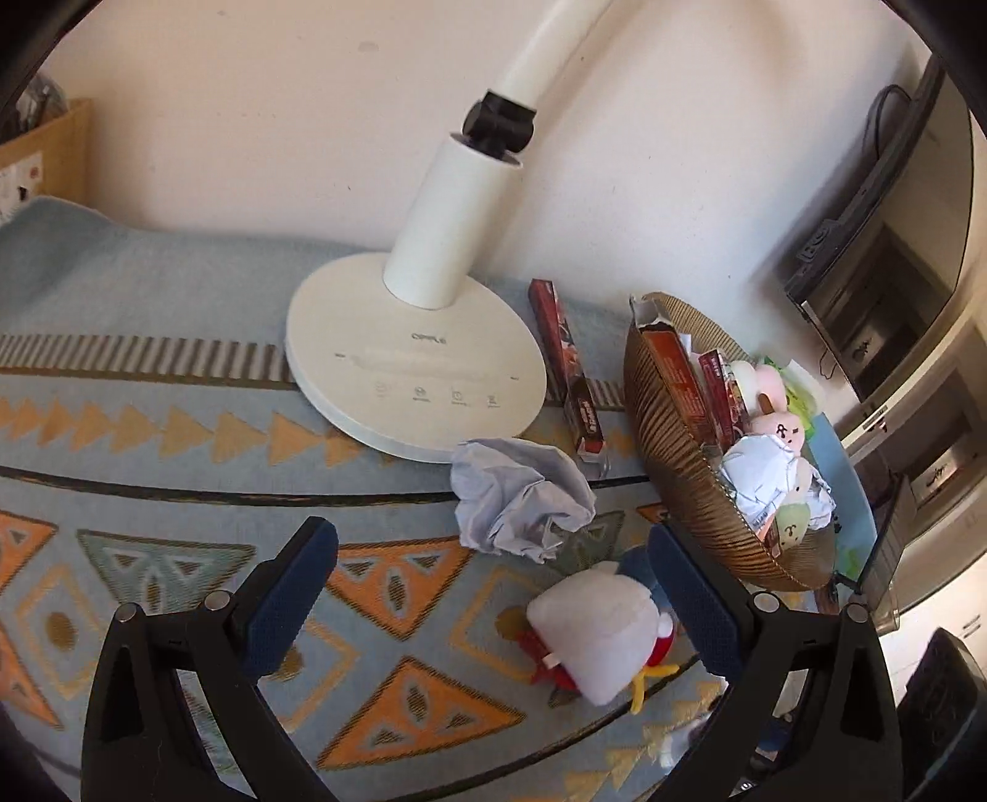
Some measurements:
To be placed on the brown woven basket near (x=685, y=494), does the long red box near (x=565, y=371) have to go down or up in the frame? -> Down
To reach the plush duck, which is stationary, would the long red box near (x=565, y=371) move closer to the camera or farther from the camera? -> Closer
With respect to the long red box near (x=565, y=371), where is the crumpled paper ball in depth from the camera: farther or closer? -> Closer
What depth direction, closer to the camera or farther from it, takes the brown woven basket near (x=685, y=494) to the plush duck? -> Closer
